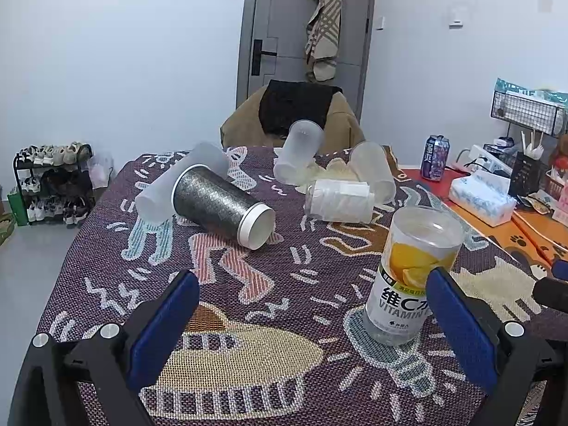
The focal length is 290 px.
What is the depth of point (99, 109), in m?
1.408
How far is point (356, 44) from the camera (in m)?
1.812
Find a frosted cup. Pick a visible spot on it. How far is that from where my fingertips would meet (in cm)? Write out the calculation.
Where the fingertips would meet: at (311, 265), depth ≈ 13.1 cm
Frosted cup: at (302, 144), depth ≈ 62.3 cm
Ahead = object depth − fingertip depth = 62.3 − 13.1 = 49.2 cm
Right of the fingertips ≈ -2.0 cm
Down from the fingertips ≈ -13.8 cm
Total distance = √(ahead² + right² + down²) = √(49.2² + (-2.0)² + (-13.8)²) = 51.1 cm
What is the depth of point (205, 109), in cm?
168.9
